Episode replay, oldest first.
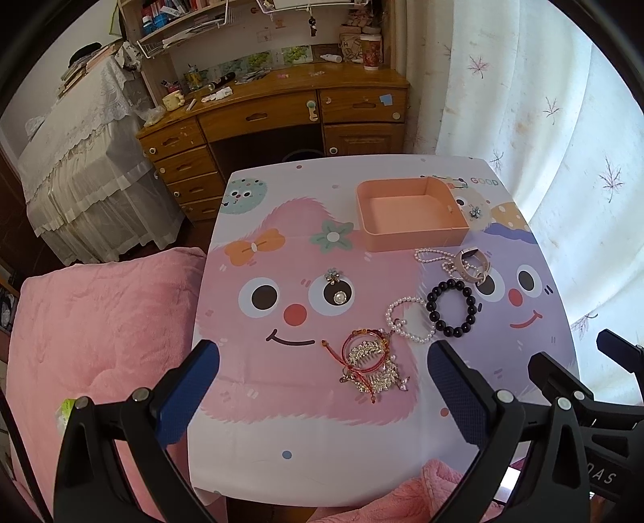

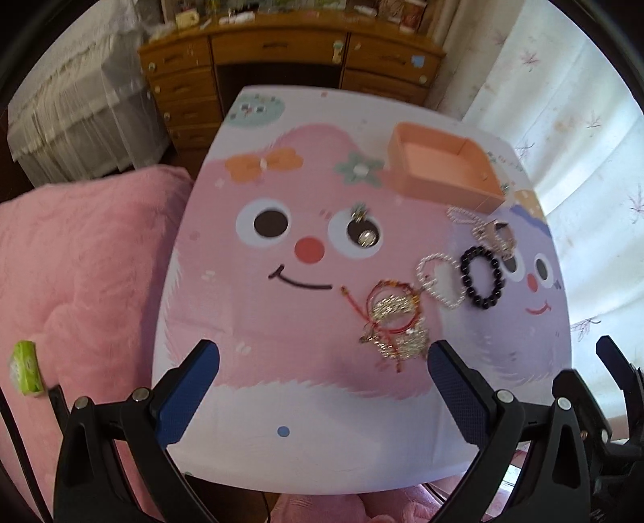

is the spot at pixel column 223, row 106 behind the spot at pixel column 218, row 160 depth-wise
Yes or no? Yes.
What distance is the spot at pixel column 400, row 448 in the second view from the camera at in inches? 8.4 in.
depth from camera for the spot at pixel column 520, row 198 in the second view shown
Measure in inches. 14.4 in.
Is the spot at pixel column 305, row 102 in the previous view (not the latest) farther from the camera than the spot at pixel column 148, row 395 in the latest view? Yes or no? Yes.
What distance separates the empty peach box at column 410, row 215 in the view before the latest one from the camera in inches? 16.7 in.
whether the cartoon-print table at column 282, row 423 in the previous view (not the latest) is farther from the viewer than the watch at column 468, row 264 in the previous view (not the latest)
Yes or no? No.
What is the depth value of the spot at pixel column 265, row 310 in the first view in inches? 14.4 in.
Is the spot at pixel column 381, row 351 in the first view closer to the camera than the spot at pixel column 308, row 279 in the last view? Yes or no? No.
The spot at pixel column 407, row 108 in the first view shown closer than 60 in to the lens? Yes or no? Yes.
